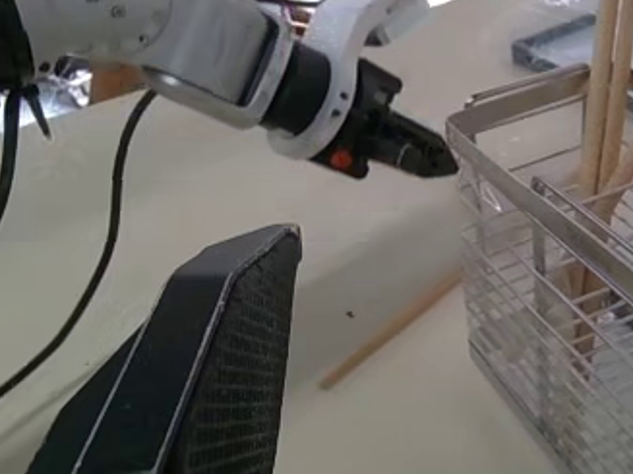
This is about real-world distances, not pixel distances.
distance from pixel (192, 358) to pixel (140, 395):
5 mm
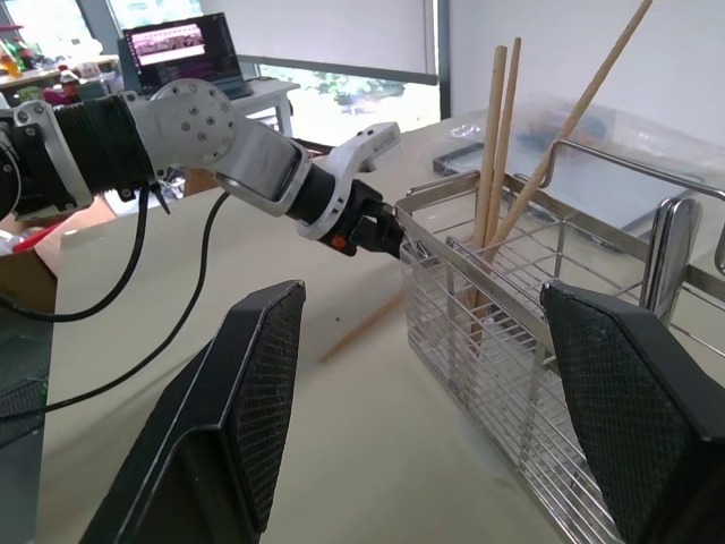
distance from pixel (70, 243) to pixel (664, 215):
740 mm
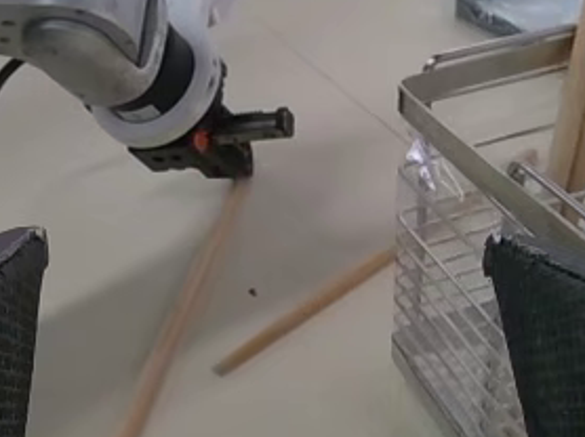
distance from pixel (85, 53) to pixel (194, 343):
151 mm
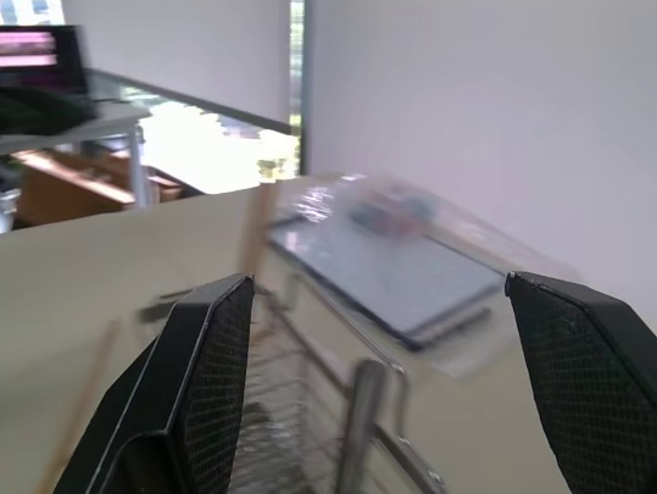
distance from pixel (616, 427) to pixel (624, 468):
5 mm
